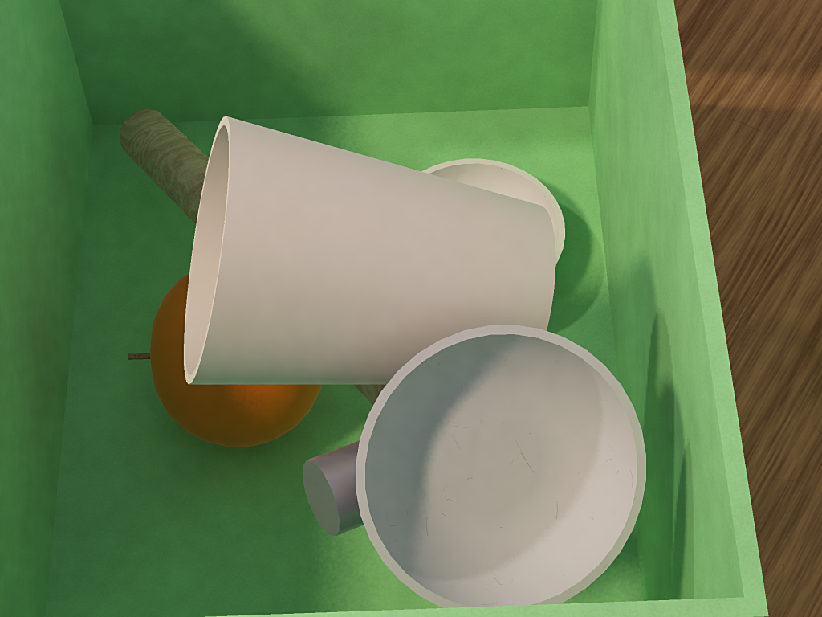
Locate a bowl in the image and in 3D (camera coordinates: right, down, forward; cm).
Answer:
(501, 469), at (3.0, 5.4, 58.3)

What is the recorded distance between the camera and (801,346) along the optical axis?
79.3 cm

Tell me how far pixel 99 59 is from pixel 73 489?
21.2 centimetres

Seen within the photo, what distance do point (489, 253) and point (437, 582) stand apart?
0.357ft

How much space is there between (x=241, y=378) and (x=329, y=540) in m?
0.18

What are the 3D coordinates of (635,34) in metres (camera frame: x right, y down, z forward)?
(0.087, -0.106, 0.678)

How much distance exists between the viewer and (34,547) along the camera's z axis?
71.1cm

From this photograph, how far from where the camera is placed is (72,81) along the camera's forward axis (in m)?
0.83

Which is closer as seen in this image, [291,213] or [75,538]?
[291,213]

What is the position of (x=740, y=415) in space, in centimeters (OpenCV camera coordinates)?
(14.6, 4.7, 77.4)

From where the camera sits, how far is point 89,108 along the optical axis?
2.836ft

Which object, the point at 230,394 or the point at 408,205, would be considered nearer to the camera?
the point at 408,205

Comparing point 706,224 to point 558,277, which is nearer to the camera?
point 706,224

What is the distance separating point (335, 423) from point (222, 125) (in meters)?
0.22

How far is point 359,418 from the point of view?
2.542ft

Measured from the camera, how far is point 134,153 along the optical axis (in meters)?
0.80

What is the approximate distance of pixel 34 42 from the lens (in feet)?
2.45

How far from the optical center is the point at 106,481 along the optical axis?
76.0cm
